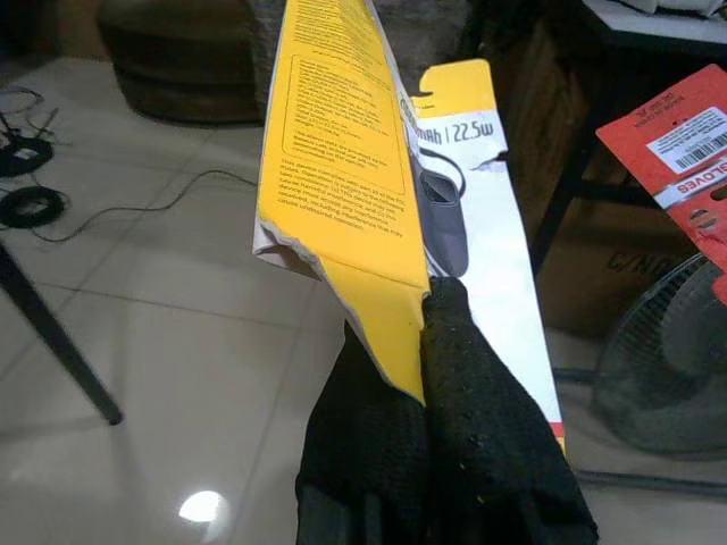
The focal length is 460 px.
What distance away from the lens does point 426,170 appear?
0.550 feet

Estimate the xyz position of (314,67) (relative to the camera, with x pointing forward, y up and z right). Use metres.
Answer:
(0.117, 0.053, -0.014)

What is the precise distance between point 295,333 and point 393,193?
0.97m

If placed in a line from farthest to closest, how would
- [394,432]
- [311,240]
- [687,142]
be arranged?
1. [687,142]
2. [311,240]
3. [394,432]

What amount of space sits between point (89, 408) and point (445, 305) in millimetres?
1008

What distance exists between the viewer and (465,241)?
0.15m

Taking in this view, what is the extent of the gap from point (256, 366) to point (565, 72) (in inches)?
34.67

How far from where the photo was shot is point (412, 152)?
0.16 metres

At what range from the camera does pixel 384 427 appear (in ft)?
0.20

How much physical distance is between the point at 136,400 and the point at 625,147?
966mm

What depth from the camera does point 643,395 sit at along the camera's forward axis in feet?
2.31

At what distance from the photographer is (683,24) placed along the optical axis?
0.55m

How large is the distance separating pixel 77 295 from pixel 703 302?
1244 millimetres

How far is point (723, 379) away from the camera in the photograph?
26.58 inches

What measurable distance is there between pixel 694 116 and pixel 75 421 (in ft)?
3.40

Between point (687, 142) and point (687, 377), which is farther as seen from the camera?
point (687, 377)

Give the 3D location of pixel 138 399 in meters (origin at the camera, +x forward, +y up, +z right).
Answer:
(0.905, -0.257, -0.464)

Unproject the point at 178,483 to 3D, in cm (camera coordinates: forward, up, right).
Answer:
(81.2, -38.3, -34.3)

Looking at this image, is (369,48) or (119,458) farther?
(119,458)

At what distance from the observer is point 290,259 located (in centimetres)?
8.1

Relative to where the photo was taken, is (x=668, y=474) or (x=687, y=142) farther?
(x=668, y=474)

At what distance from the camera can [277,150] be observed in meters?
0.09

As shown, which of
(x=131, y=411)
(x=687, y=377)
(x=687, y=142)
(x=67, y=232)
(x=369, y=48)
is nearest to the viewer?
(x=369, y=48)
